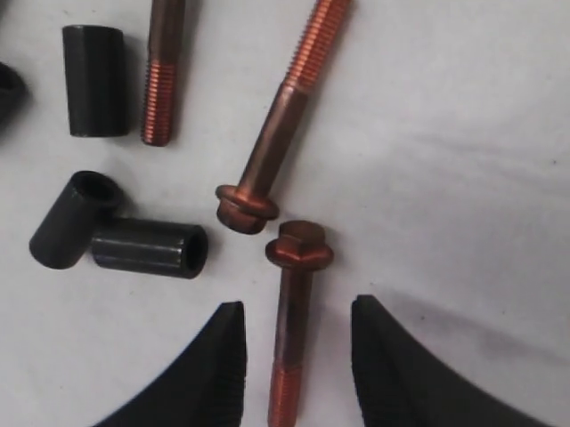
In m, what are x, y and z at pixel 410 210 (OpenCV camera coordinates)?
(0.035, 0.005, 0.126)

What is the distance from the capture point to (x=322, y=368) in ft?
0.472

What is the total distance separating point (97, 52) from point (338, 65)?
0.073 meters

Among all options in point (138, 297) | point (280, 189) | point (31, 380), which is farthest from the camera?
point (31, 380)

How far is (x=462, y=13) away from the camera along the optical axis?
0.113 meters

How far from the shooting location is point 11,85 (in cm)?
15.6

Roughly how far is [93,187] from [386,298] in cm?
10.4

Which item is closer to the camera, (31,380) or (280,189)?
(280,189)

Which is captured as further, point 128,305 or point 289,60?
point 128,305

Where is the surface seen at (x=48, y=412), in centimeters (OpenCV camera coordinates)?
(-10.2, 9.3, 18.6)

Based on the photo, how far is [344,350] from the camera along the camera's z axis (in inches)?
5.53

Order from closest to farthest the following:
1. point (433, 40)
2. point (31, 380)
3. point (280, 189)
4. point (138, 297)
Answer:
point (433, 40), point (280, 189), point (138, 297), point (31, 380)

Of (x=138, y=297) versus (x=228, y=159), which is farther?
(x=138, y=297)

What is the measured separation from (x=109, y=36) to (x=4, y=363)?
0.149 metres

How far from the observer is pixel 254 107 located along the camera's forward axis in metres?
0.134

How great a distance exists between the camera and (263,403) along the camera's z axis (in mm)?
153

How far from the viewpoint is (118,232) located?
0.142m

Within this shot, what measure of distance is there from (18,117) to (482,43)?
0.157 meters

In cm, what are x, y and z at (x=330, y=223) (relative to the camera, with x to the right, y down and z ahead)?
(1.3, 0.9, 13.4)

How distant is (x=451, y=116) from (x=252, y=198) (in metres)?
0.059

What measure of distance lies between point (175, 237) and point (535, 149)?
0.105 meters

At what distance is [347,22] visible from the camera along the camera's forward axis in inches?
4.78

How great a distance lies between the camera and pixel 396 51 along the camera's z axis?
119mm
